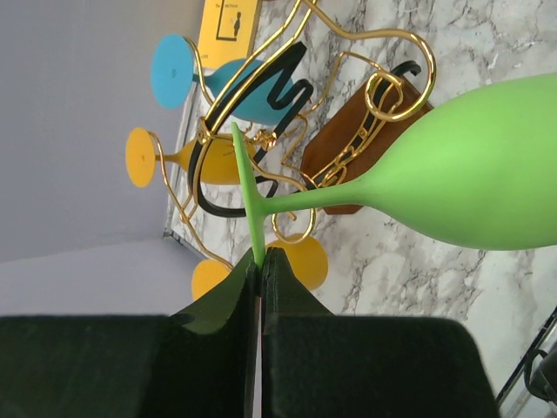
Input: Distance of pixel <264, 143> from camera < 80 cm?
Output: Yes.
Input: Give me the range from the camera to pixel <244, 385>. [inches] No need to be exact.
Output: ~3 in.
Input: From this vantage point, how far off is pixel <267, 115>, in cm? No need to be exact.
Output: ~45 cm.
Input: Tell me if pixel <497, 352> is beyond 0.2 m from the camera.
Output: Yes.
